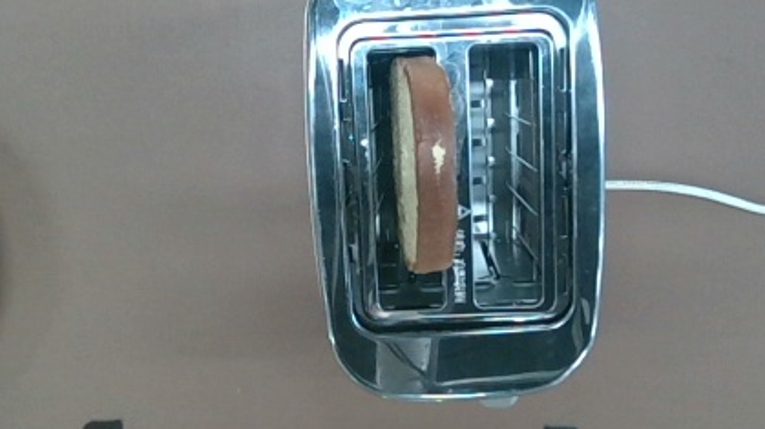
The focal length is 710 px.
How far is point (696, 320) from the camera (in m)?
0.566
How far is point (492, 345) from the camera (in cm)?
38.5
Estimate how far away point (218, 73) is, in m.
0.546
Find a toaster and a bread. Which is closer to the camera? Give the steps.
Toaster: pixel (495, 4), depth ≈ 35.5 cm
Bread: pixel (422, 114), depth ≈ 31.5 cm
Compare the depths: 31.5 < 35.5
Closer: bread
